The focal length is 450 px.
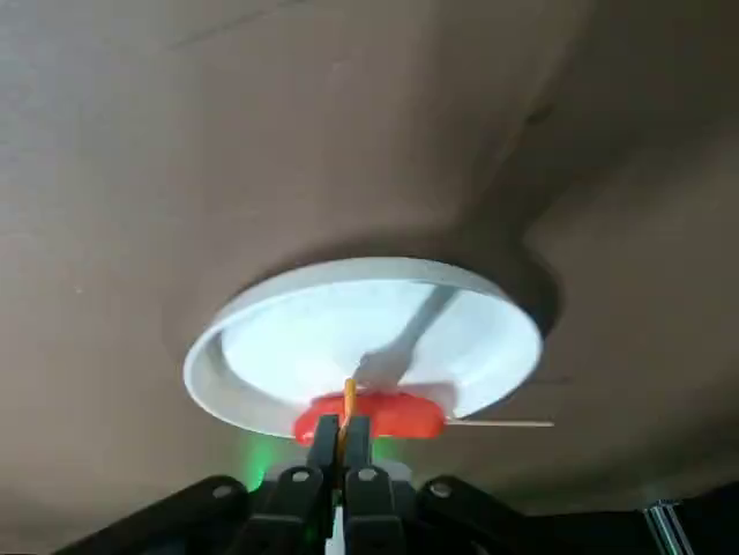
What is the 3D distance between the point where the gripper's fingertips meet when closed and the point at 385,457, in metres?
0.281

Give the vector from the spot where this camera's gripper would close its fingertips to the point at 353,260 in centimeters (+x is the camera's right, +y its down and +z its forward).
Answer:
(0.2, -6.2, 2.0)

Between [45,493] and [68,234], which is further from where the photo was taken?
[45,493]

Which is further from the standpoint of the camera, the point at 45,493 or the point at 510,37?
the point at 45,493

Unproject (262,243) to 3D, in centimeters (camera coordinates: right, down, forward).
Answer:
(-4.3, -1.4, 17.9)

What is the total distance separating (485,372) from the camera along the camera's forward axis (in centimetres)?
26.7

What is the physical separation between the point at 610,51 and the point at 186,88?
0.407ft

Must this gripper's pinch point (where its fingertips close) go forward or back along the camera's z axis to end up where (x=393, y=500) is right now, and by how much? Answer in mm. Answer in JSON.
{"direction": "back", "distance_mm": 56}

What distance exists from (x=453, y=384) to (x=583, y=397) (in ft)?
0.420

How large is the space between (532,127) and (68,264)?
18.5 cm

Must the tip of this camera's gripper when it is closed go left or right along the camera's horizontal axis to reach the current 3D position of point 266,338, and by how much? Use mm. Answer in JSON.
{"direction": "left", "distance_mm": 45}

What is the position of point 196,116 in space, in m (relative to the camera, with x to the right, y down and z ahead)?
(-0.053, -0.049, 0.135)

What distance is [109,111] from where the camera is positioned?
131 millimetres

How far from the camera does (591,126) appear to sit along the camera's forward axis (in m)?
0.150

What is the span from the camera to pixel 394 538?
0.259ft

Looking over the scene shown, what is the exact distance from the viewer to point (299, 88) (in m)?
0.131

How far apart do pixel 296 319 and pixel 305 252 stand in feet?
0.145

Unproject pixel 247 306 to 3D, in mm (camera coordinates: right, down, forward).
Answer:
(-49, 11, 179)

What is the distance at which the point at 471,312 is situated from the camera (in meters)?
0.220

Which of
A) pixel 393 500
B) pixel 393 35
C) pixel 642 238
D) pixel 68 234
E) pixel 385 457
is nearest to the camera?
pixel 393 500

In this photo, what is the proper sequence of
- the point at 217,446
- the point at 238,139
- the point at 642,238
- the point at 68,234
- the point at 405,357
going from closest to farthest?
1. the point at 238,139
2. the point at 68,234
3. the point at 642,238
4. the point at 405,357
5. the point at 217,446

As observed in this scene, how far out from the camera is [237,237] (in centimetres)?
17.6

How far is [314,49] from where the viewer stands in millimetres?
123

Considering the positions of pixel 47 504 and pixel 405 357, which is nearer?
pixel 405 357

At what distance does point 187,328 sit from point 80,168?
99mm

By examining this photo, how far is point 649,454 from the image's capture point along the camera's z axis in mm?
489

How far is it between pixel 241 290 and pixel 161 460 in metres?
0.251
